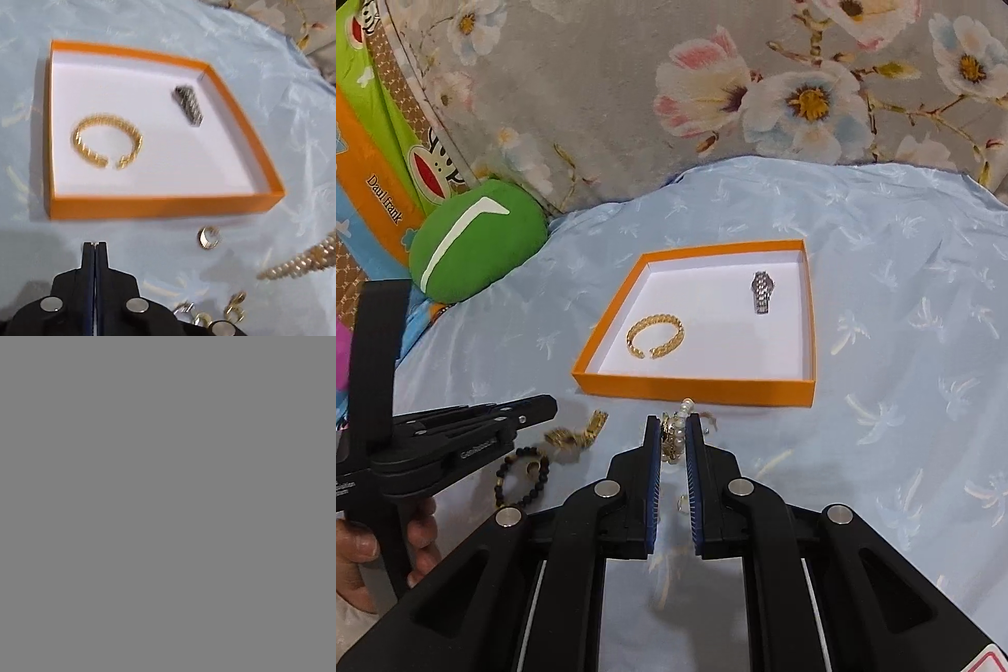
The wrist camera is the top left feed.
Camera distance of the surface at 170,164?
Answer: 25.2 cm.
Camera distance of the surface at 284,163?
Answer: 33.5 cm.
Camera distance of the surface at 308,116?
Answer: 48.2 cm.
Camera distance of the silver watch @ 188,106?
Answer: 30.8 cm.
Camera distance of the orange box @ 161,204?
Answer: 19.1 cm.
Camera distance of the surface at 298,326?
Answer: 20.1 cm.
